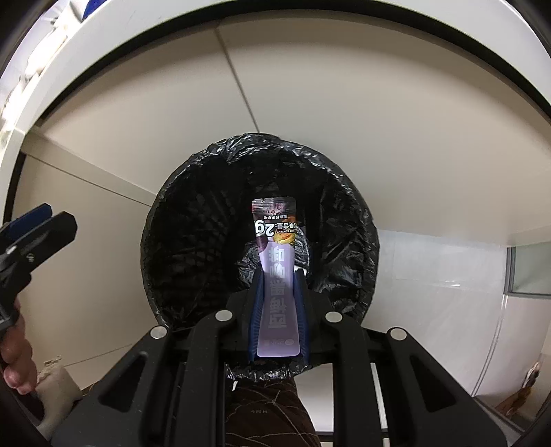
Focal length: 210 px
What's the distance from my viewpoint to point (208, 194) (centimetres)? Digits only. 28.6
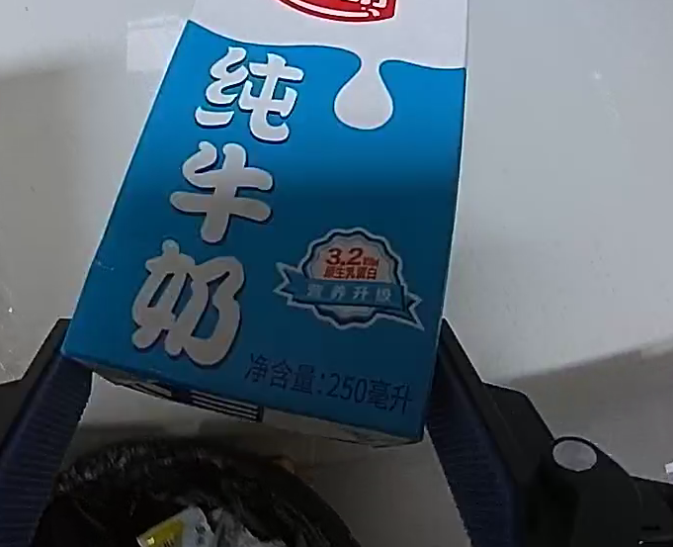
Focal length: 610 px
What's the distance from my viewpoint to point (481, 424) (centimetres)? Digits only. 9.1
